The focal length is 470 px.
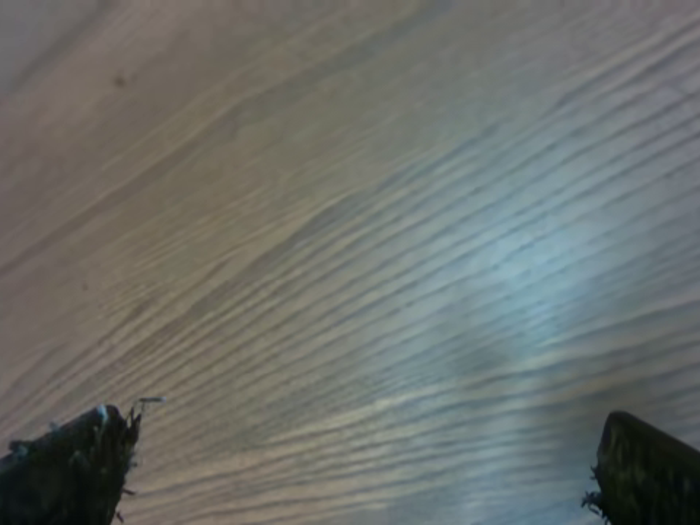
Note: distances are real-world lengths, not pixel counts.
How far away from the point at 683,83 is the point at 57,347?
1.514ft

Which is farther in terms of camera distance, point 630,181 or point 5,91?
point 5,91

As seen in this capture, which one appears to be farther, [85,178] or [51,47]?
[51,47]

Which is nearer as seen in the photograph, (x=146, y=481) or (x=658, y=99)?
(x=658, y=99)

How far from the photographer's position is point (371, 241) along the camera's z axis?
28.8cm

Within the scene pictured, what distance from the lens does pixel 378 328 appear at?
279 mm

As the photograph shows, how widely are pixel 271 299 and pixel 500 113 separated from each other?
7.12 inches

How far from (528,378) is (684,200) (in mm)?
117

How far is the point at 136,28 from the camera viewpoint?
15.67 inches

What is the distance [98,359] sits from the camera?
36.9 centimetres

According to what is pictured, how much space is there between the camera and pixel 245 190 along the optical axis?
0.33 meters

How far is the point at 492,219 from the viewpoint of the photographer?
0.26m

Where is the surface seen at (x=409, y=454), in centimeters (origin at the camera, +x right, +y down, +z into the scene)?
(3.3, 10.7, 26.3)

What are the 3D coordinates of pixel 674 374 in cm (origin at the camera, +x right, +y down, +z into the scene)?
(15.4, 5.3, 21.5)

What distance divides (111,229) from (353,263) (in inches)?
8.33

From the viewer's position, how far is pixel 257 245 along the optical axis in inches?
12.65

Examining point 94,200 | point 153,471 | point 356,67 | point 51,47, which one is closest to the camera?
point 356,67

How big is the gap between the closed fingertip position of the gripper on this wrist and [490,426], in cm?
17.5

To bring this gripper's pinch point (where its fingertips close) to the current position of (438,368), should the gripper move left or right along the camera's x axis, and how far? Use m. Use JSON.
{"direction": "right", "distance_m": 0.045}

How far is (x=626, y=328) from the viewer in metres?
0.23

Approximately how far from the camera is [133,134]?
0.38 m

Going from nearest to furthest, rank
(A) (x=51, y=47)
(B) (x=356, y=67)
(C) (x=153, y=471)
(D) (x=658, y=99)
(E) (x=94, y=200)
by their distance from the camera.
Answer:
(D) (x=658, y=99) < (B) (x=356, y=67) < (C) (x=153, y=471) < (E) (x=94, y=200) < (A) (x=51, y=47)

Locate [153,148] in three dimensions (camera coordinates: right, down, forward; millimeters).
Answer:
(-151, -89, 372)

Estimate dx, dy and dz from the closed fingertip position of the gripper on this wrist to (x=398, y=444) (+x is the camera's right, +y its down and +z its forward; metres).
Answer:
(0.023, 0.068, 0.171)

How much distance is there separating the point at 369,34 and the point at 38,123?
0.32 metres

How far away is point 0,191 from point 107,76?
0.15 meters

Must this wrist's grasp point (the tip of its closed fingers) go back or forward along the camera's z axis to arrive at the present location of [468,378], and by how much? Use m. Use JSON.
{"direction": "forward", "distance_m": 0.159}
